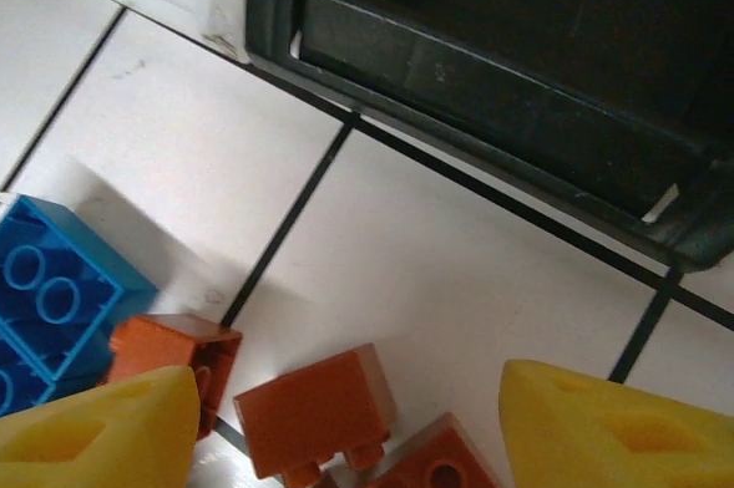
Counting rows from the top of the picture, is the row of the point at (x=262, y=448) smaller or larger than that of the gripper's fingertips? larger
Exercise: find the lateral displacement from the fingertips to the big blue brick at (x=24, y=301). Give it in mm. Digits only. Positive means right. -96
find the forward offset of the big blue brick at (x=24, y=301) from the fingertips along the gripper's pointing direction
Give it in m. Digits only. 0.051
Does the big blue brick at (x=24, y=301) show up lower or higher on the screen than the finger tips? higher
